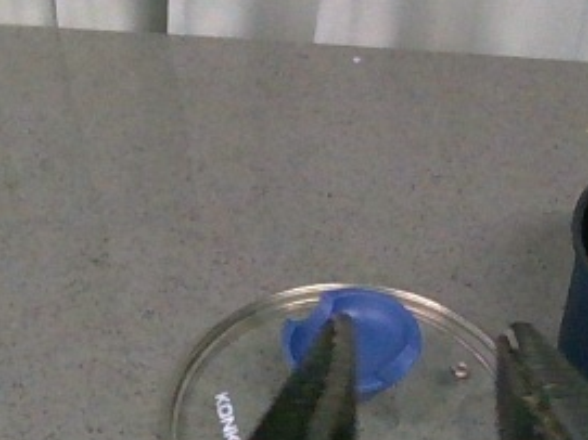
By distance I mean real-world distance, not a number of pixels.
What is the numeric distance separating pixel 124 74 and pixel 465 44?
0.952 ft

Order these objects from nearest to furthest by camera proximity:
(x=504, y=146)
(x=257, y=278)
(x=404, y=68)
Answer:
(x=257, y=278), (x=504, y=146), (x=404, y=68)

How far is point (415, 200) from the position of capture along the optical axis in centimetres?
55.0

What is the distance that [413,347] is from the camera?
0.368 m

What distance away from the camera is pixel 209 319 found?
0.462 m

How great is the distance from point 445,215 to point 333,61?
23.6 centimetres

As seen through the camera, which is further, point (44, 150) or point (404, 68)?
point (404, 68)

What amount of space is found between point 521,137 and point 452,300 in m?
0.192

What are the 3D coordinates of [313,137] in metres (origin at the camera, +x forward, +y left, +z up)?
(0.618, -0.015, 0.059)

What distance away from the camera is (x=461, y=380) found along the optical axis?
1.385 feet

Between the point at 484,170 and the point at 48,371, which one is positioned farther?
the point at 484,170

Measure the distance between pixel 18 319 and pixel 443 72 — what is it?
1.306 feet

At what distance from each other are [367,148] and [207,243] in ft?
0.491

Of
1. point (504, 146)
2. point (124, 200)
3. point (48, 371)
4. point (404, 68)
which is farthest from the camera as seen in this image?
point (404, 68)

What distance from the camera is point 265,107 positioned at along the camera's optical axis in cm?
65.7

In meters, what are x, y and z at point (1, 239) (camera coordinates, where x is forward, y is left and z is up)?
(0.524, 0.173, -0.011)

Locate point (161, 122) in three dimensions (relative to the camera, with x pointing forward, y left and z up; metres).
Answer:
(0.640, 0.096, 0.072)

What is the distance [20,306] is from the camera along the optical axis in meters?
0.473

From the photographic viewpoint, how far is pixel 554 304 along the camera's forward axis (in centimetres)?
46.6

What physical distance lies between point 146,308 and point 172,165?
147mm

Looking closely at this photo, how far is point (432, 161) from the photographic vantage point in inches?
23.10

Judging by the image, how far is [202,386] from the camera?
0.422 metres

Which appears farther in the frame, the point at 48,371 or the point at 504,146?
the point at 504,146
